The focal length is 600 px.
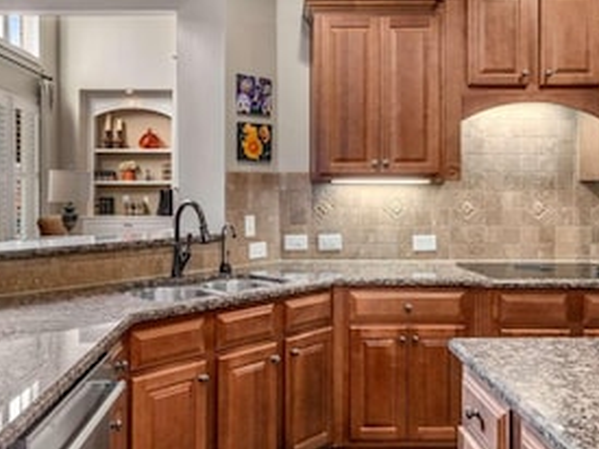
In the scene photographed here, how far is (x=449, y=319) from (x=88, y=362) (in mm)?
1846

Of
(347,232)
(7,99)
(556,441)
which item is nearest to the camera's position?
(556,441)

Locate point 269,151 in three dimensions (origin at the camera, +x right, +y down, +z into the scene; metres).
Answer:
(-0.18, -0.42, 3.36)

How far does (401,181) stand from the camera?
3.47 m

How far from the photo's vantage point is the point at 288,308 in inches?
108

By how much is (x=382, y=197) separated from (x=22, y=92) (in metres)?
4.68

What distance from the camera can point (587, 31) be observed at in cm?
312

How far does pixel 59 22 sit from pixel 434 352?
6.39 metres

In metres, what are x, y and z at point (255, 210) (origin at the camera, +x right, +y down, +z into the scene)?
(-0.25, -0.09, 3.34)

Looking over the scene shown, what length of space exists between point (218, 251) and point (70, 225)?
3956 mm

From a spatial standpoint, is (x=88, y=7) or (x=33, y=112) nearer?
(x=88, y=7)

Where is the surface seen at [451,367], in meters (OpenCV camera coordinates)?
(0.73, 0.68, 2.99)

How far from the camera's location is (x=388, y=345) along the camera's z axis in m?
2.97

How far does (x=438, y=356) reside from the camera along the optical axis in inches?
117

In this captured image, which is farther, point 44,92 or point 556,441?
point 44,92

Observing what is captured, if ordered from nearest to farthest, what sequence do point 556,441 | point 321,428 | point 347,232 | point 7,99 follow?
point 556,441 → point 321,428 → point 347,232 → point 7,99

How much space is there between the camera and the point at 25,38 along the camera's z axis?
6.45 meters

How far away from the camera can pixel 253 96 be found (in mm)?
3270

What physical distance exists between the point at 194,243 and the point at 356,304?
0.86m

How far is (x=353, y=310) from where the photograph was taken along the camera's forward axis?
295 cm

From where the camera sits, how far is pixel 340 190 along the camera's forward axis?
11.4 ft

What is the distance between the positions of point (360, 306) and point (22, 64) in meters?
5.10

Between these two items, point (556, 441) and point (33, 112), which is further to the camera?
point (33, 112)
